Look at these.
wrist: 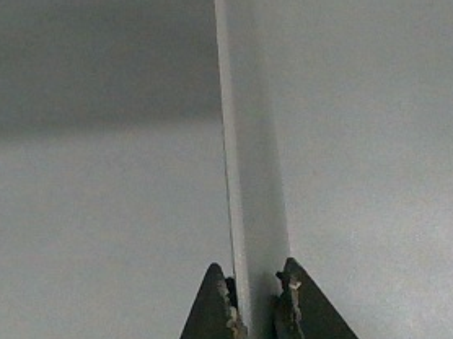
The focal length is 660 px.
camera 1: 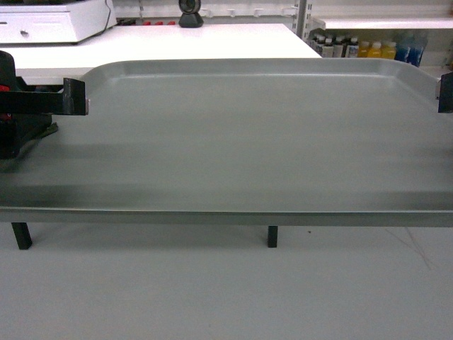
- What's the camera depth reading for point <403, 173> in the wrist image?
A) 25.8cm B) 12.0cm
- B) 12.0cm
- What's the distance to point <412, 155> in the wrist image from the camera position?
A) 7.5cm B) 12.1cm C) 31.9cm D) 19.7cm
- B) 12.1cm
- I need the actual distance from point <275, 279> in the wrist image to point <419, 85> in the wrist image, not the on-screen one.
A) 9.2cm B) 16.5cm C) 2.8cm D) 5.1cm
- D) 5.1cm
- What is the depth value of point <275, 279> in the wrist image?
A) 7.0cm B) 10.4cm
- B) 10.4cm
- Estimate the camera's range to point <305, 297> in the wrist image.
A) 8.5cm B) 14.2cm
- A) 8.5cm
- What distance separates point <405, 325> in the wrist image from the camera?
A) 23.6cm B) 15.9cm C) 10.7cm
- C) 10.7cm
